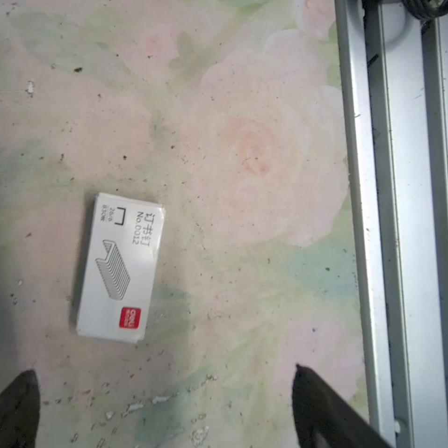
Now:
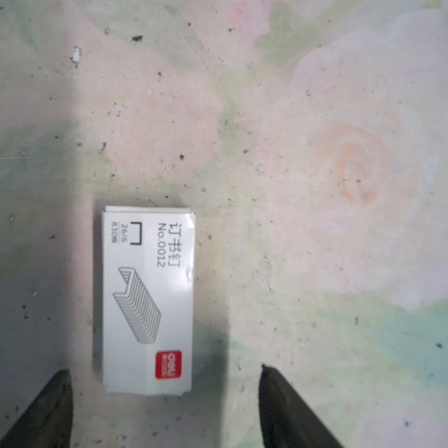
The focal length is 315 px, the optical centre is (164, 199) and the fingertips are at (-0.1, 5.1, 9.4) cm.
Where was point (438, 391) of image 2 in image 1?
[331, 301]
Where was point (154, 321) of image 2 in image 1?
[124, 283]
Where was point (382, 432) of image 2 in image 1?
[298, 339]
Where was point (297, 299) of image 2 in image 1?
[225, 252]
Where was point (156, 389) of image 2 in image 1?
[119, 336]
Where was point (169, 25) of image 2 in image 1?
[102, 57]
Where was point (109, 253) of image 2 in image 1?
[97, 229]
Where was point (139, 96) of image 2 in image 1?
[85, 114]
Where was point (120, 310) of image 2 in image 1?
[99, 273]
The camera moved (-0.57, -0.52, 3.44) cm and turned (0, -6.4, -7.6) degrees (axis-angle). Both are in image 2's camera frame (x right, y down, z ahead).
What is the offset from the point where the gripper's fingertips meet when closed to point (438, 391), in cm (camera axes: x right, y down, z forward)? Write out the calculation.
In image 1: (331, 301)
Lens distortion: small
Corrected for the turn = (331, 301) rotated by (0, 6.4, 7.6) degrees = (362, 333)
Disparity in x = 362 - 438 = -76 px
Pixels from centre = 362 - 164 = 198 px
Depth = (focal length * move right - pixels from centre * move ahead) / disparity = (315 * (-0.57) - 198 * 3.44) / (-76) = (-179.55 - 681.12) / (-76) = -860.67 / (-76) = 11.3 cm
Right of the camera ~ 9.9 cm
Down from the camera ~ 6.4 cm
From the fingertips = (right, down, depth) - fingertips = (9.9, 6.4, 11.3) - (-0.1, 5.1, 9.4) = (10.0, 1.3, 1.9) cm
Would closing now pinch that exact spot? no
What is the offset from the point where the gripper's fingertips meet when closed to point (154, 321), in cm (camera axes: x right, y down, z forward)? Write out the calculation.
In image 1: (124, 283)
Lens distortion: small
Corrected for the turn = (124, 283) rotated by (0, 6.4, 7.6) degrees = (149, 279)
Disparity in y = 279 - 321 = -42 px
Pixels from centre = 279 - 199 = 80 px
Depth = (focal length * move down - pixels from centre * move ahead) / disparity = (315 * (-0.52) - 80 * 3.44) / (-42) = (-163.8 - 275.2) / (-42) = -439 / (-42) = 10.5 cm
Right of the camera ~ -0.3 cm
Down from the camera ~ 3.8 cm
From the fingertips = (right, down, depth) - fingertips = (-0.3, 3.8, 10.5) - (-0.1, 5.1, 9.4) = (-0.2, -1.3, 1.1) cm
Would closing now pinch that exact spot? no
